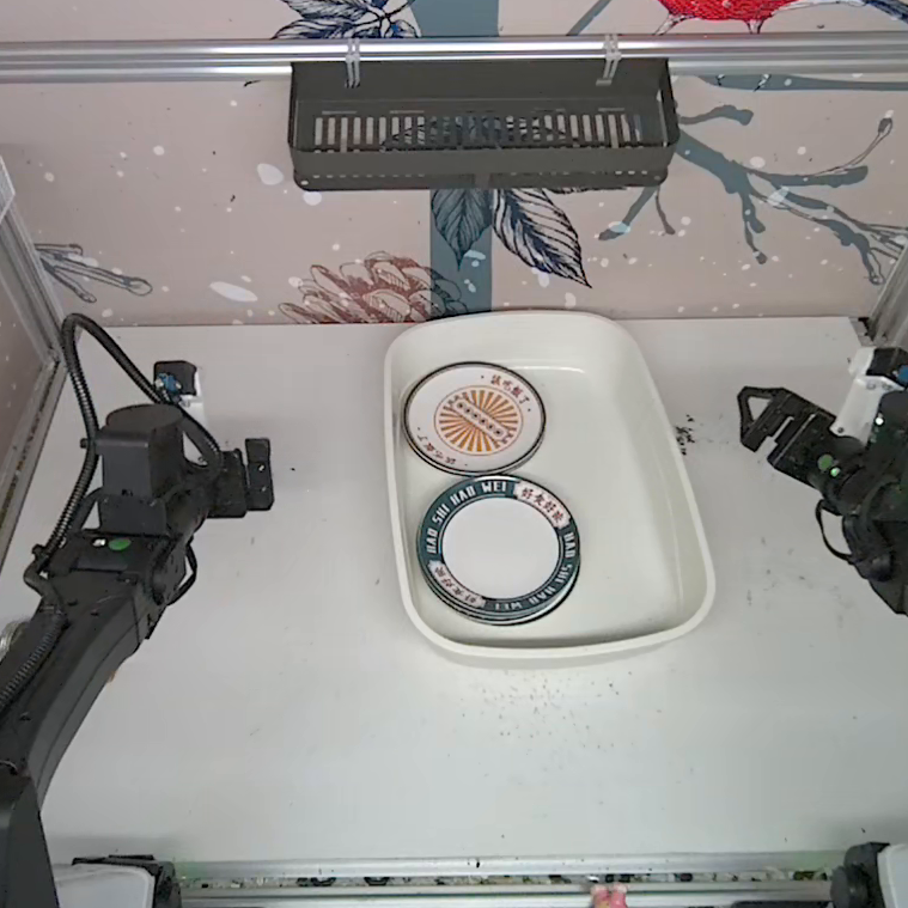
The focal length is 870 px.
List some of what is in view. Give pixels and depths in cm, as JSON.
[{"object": "orange sunburst plate", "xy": [462, 416], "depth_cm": 111.7}, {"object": "black hanging wire basket", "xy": [421, 140], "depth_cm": 107.3}, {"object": "white plastic bin", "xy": [647, 582], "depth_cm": 96.7}]
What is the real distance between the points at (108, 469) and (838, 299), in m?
1.026
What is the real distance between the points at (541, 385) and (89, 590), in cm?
71.5
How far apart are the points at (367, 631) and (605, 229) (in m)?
0.610
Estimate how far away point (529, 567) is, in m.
0.959
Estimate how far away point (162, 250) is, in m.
1.178
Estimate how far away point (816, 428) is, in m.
0.792
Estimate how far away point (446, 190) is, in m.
1.115
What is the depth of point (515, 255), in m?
1.196
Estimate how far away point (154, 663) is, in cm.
92.6
